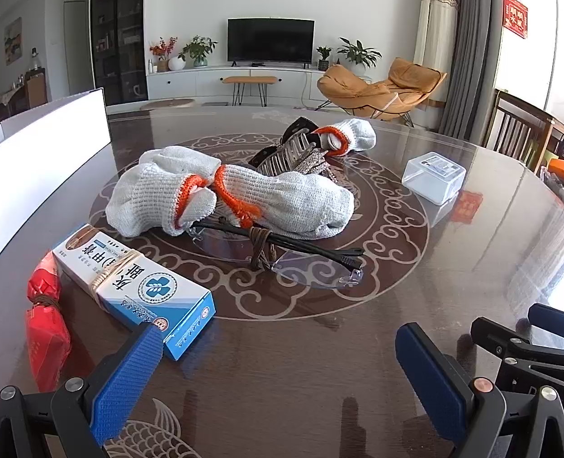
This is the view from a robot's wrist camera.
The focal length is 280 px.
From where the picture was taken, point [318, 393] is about 12.3 centimeters away.
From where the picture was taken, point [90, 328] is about 13.7 centimeters away.
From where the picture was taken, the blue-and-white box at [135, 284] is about 14.1 centimeters away.
